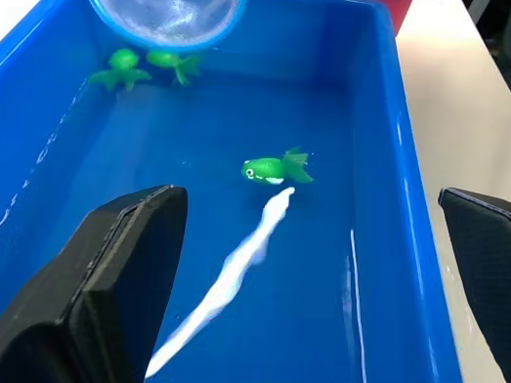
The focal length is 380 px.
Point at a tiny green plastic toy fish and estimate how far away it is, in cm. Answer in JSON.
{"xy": [266, 170], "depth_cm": 19.6}
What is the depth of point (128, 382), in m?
0.065
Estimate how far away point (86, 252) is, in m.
0.062
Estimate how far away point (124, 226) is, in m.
0.068
